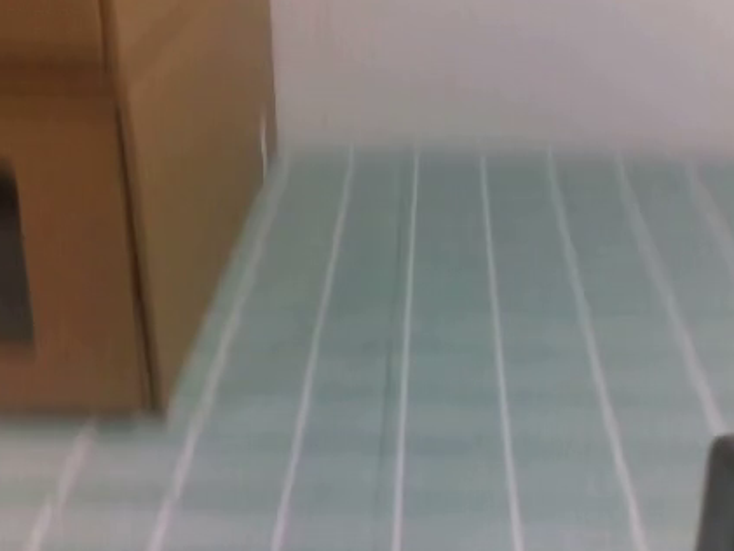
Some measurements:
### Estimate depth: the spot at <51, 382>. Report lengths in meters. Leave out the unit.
0.478

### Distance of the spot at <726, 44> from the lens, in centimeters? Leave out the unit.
71.7

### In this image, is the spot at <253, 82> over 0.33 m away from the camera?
yes

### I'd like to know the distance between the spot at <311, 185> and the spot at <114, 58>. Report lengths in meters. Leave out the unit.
0.301

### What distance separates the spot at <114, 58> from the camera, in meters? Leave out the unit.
0.421

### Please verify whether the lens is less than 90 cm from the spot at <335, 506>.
yes

